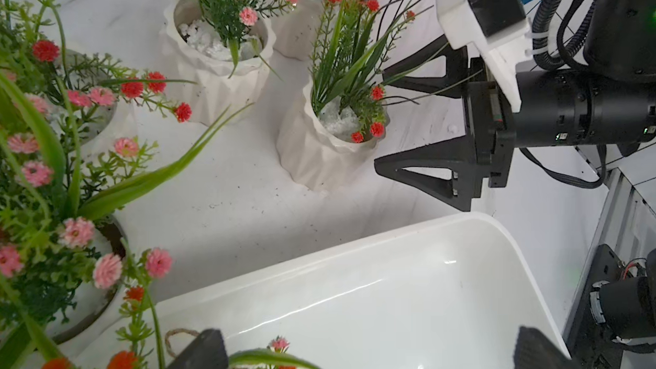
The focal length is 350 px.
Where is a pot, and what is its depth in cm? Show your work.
Pixel: (320, 159)
Edge pixels: (285, 116), (353, 175)
Size in the image = √((353 − 285)² + (175 − 116)²) = 90 px
True size ≈ 7.9 cm
Depth = focal length × true size / size in the image = 350 × 7.9 / 90 = 30.7 cm
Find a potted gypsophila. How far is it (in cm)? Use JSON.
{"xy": [341, 100], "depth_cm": 31.8}
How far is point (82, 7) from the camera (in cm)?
31.7
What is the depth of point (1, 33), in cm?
14.2
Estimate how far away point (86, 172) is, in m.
0.153
